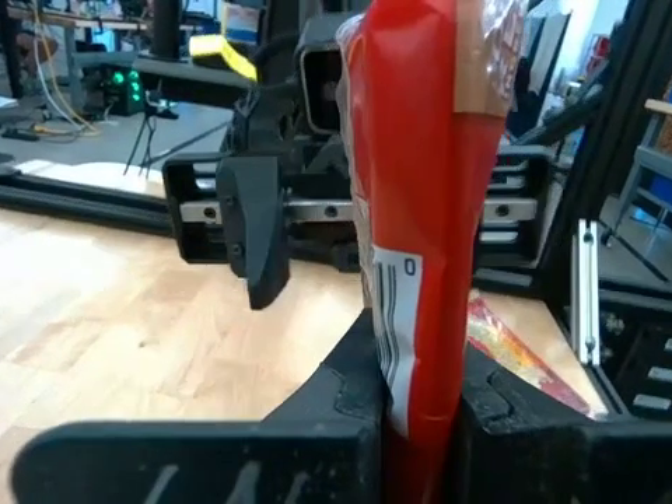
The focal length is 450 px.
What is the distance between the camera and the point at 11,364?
33.3 centimetres

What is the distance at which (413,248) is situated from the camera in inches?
2.46

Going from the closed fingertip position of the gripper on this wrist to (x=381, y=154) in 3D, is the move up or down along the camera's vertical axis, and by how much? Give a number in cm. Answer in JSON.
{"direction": "up", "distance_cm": 3.3}

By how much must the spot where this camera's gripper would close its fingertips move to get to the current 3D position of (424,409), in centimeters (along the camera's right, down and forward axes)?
(-0.1, 0.3, -4.2)

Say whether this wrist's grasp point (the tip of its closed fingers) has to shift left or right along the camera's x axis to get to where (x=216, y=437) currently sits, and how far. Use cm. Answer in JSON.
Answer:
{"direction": "left", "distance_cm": 2.4}

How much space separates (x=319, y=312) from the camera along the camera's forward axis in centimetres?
44.8

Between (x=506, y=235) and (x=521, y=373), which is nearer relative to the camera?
(x=506, y=235)

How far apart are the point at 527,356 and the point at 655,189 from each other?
3.045 meters

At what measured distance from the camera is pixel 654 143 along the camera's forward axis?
3.023 metres

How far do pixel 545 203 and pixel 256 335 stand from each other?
281 mm

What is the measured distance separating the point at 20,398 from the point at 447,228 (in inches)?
13.71

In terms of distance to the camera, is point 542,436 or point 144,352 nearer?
point 542,436

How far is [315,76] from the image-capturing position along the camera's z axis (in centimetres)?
19.7

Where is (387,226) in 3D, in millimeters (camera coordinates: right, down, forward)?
(7, -4, 63)

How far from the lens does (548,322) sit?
490 mm

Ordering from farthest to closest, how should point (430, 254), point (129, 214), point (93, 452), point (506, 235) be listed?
point (129, 214) → point (506, 235) → point (430, 254) → point (93, 452)

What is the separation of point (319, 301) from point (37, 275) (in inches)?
10.71

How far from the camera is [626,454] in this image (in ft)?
0.111

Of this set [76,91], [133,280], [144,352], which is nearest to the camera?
[144,352]

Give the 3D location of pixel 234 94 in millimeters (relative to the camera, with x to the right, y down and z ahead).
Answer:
(-188, -294, 856)

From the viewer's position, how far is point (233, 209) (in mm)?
185

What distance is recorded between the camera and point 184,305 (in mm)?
427

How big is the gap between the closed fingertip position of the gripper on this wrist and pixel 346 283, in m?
0.399

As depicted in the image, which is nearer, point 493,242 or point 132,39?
point 493,242

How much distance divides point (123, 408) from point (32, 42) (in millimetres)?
5132

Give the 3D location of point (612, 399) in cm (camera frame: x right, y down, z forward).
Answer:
(24.1, 12.9, 38.1)
